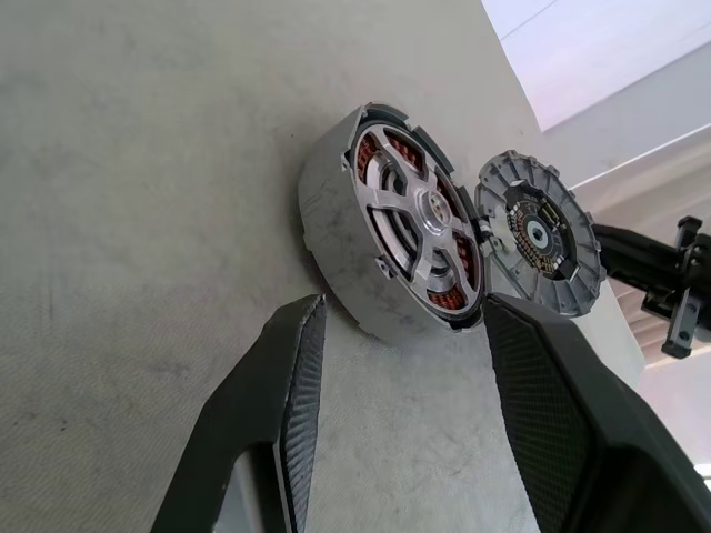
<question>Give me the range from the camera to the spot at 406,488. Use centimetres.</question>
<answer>14.0 centimetres.</answer>
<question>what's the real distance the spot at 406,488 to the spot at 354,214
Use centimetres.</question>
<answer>9.0 centimetres.</answer>
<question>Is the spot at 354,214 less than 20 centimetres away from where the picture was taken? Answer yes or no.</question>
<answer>Yes.</answer>
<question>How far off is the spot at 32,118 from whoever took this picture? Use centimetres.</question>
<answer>9.4 centimetres.</answer>
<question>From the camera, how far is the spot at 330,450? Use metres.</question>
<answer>0.122 metres.</answer>
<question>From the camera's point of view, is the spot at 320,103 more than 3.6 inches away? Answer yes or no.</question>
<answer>Yes.</answer>
